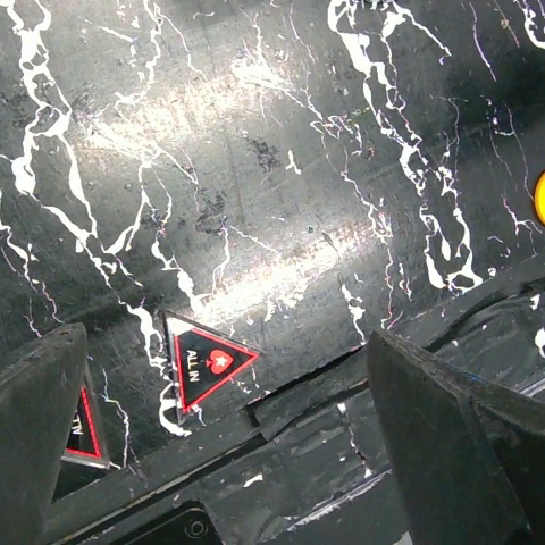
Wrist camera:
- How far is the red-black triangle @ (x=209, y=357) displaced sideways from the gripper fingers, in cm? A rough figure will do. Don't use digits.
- One centimetre left.
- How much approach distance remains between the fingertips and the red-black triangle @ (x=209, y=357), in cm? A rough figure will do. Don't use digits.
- Eight centimetres.
